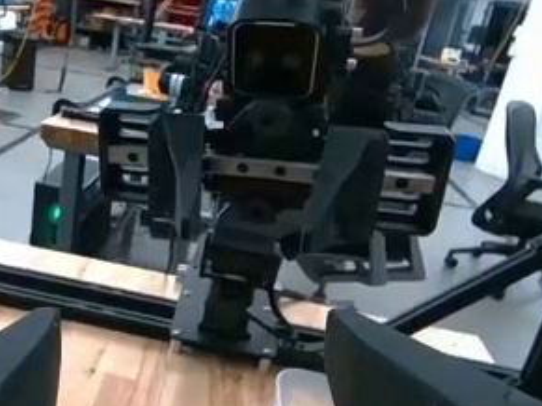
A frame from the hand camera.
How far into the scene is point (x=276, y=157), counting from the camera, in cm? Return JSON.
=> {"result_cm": 33.8}
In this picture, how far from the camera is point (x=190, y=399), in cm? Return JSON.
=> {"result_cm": 62.0}
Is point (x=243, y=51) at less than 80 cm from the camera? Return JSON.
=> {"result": true}
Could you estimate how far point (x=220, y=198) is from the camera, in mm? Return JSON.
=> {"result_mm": 380}
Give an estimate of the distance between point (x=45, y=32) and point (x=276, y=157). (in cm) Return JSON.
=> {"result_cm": 510.4}
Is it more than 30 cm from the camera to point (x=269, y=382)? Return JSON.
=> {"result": true}
